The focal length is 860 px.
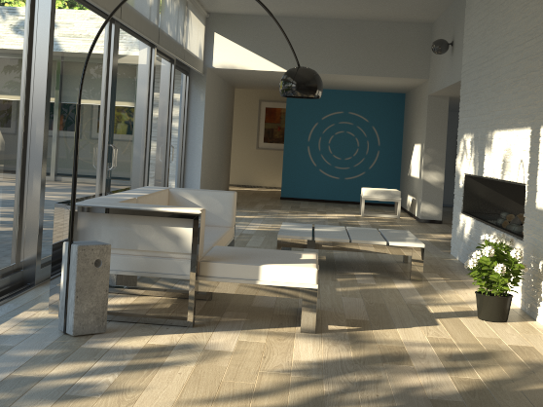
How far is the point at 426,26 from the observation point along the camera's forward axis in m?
13.1

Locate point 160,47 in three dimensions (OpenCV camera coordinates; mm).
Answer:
(-1251, -1753, 9566)

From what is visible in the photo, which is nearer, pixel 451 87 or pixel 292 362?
pixel 292 362

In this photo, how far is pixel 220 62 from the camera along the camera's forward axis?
13320 millimetres

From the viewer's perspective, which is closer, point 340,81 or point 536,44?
point 536,44

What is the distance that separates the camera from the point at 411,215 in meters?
14.5

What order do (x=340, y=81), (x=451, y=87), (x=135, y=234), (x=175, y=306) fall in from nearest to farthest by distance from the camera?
(x=135, y=234)
(x=175, y=306)
(x=451, y=87)
(x=340, y=81)

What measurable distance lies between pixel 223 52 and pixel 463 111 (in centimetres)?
528

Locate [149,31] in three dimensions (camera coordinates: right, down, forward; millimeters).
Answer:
(-1284, -1805, 8949)

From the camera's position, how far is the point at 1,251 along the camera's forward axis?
552 centimetres

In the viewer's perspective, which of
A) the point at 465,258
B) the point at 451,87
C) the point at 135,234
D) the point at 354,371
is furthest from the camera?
the point at 451,87

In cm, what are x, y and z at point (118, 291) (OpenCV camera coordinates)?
(-102, 58, 578)

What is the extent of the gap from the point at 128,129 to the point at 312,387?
525cm

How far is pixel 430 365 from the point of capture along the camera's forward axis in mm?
4396

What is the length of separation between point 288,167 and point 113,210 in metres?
12.0

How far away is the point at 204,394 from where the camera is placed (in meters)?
3.64

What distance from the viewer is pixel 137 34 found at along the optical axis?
8665 millimetres

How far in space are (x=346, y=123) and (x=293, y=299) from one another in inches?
433

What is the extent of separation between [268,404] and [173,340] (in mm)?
1129

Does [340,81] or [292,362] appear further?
[340,81]

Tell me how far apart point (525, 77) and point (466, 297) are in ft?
5.55

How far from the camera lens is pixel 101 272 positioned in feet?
15.0

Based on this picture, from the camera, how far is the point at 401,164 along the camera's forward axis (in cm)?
1667
